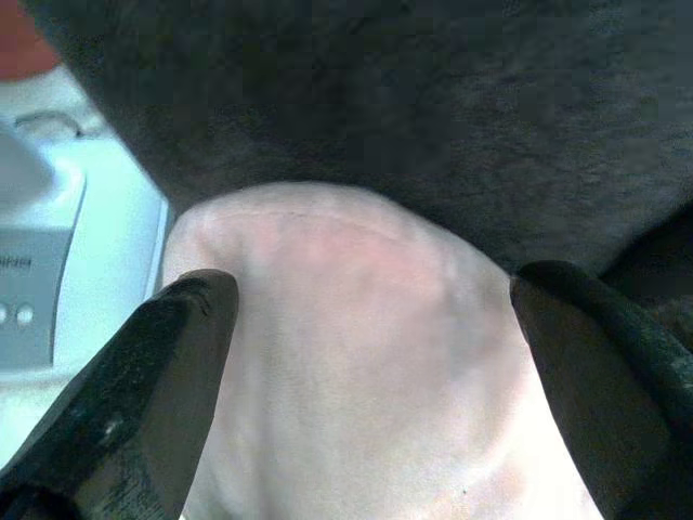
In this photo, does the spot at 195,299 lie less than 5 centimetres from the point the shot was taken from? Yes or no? No.
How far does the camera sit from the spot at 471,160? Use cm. Approx. 9.7 centimetres.
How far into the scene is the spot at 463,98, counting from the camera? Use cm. Approx. 8.5 centimetres.
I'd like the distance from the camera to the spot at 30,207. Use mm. Approx. 377 millimetres.
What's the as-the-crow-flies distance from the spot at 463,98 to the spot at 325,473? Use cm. Approx. 8.7 centimetres.
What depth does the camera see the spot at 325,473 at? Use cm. Approx. 10.1 centimetres.
